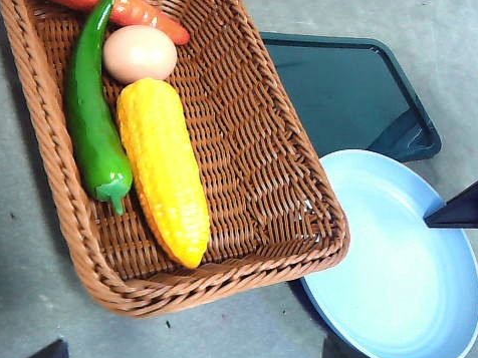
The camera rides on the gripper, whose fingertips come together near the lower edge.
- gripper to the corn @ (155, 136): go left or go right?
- Left, no doubt.
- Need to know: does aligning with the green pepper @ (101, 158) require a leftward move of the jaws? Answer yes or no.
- Yes
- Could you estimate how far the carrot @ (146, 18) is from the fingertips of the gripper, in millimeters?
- Distance is 325 millimeters.
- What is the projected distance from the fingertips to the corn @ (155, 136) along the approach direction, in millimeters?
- I'd say 204 millimeters.
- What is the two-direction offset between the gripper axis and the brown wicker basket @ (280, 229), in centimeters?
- Go 6.4 centimeters to the right and 4.5 centimeters down.
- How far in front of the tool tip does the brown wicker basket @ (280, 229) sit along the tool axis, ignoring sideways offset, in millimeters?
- Still 231 millimeters.
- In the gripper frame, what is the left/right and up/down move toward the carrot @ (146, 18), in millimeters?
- Aligning the claw with the carrot @ (146, 18) in gripper coordinates takes 42 millimeters to the left and 109 millimeters up.
